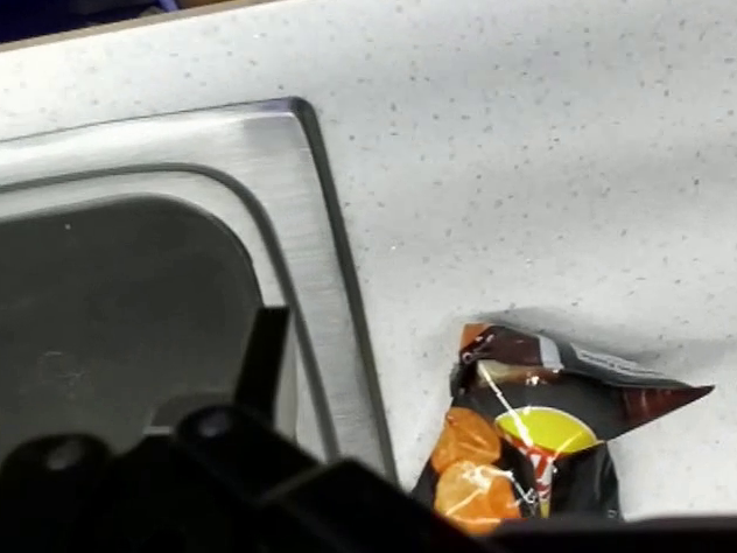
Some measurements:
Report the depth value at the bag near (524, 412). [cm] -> 37.3 cm
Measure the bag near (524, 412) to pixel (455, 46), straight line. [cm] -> 16.4 cm
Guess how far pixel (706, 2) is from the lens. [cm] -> 36.4 cm
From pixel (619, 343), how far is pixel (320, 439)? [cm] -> 16.5 cm
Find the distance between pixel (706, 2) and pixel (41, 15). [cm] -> 57.5 cm
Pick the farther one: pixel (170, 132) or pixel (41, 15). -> pixel (41, 15)
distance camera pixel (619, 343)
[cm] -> 43.6 cm
